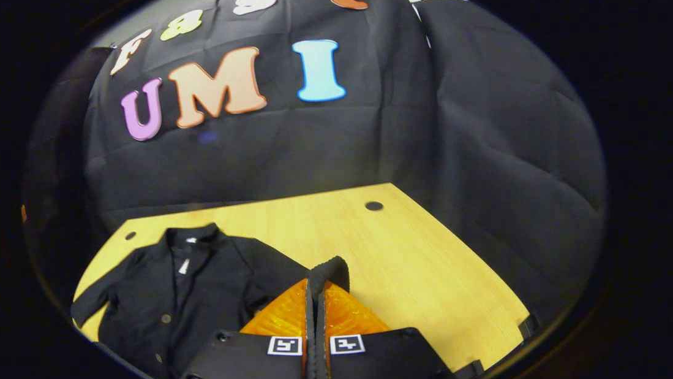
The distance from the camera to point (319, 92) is 0.648 meters.
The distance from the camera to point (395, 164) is 0.807 meters.
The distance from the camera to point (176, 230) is 0.428 meters.
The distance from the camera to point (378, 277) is 0.316 meters.
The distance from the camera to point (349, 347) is 0.055 meters.
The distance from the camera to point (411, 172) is 0.844 meters.
